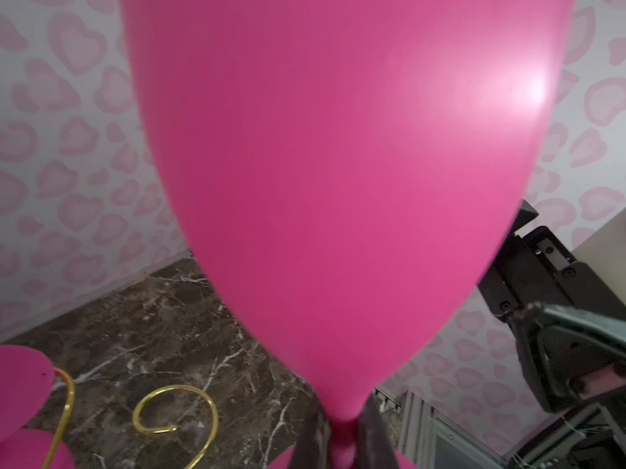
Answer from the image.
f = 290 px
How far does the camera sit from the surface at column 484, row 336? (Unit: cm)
63.5 centimeters.
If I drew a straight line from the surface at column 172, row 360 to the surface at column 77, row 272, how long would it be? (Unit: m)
0.260 meters.
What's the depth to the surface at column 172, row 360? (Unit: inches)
23.9 inches.
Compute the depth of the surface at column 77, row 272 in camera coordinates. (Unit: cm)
64.0 centimeters.
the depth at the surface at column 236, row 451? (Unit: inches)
20.4 inches.
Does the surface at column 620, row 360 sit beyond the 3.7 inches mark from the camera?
Yep.
